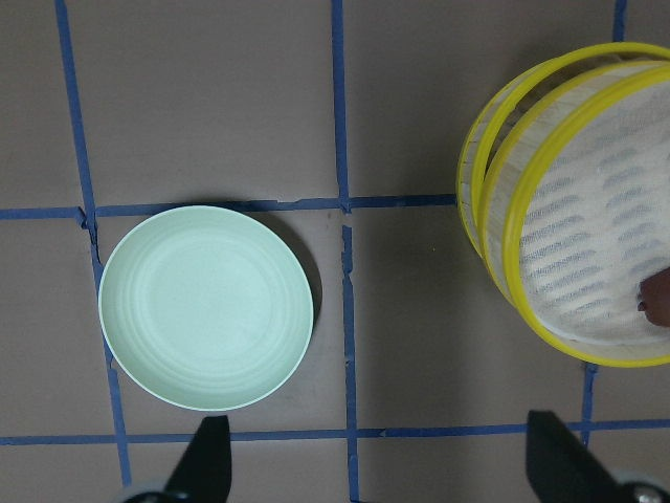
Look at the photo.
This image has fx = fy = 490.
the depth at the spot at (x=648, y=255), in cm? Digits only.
38.4

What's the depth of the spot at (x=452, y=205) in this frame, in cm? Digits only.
45.7

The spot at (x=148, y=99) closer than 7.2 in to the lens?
no

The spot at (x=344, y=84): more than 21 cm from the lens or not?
yes

